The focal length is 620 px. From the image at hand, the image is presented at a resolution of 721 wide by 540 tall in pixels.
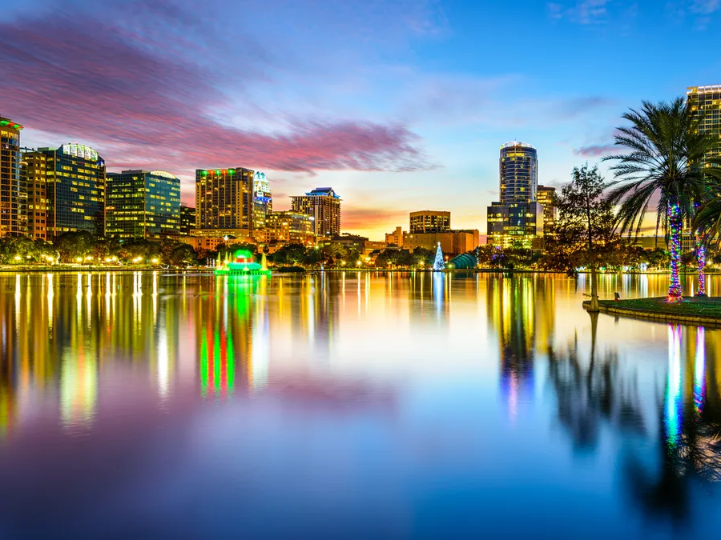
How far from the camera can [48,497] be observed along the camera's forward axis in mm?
8067

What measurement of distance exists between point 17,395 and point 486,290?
187 ft

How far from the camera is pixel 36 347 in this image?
21.0 meters

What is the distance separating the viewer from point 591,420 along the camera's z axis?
11.4m

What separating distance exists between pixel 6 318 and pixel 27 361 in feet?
48.1

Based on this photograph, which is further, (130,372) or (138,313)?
(138,313)

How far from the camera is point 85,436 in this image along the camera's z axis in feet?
35.1

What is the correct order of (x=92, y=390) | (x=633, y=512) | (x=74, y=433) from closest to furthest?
(x=633, y=512) → (x=74, y=433) → (x=92, y=390)

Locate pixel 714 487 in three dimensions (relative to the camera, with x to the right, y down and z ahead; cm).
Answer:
(465, 287, 795)

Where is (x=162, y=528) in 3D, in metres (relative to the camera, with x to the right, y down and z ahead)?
(-2.26, 2.96, 7.16)

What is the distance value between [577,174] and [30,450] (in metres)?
36.8

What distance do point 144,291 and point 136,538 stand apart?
177 ft

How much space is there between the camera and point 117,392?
46.4 feet

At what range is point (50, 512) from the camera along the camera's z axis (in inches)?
300

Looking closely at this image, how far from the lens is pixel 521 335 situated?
24.4 m

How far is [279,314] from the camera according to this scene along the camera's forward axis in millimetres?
33989

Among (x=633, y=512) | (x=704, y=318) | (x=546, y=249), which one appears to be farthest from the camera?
(x=546, y=249)

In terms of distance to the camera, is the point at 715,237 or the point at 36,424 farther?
the point at 715,237

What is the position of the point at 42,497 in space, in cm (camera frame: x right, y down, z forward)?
(-406, 290, 807)

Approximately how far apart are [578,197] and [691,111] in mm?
8118

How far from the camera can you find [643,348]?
2030 cm

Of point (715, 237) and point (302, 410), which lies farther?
point (715, 237)

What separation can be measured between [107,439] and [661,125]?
34643mm
